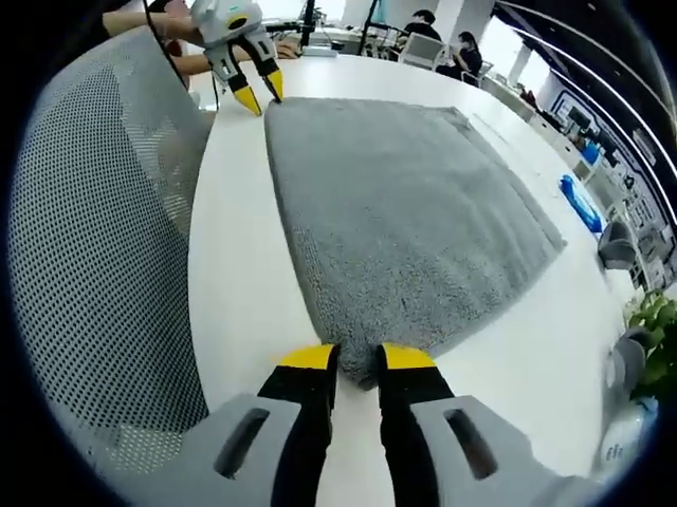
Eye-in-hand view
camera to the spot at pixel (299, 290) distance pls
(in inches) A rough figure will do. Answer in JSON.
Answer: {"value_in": 5}
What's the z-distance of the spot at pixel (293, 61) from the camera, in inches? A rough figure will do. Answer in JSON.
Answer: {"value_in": 17}
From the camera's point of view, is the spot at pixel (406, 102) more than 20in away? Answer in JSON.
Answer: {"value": false}
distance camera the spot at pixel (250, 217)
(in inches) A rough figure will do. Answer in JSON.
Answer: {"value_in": 6}
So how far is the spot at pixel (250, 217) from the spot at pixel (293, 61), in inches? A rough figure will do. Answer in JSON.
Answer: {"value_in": 22}
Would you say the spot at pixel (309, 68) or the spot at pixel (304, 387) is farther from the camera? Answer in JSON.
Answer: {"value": "spot at pixel (309, 68)"}
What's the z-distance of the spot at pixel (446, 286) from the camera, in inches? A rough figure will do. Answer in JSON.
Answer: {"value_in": 6}
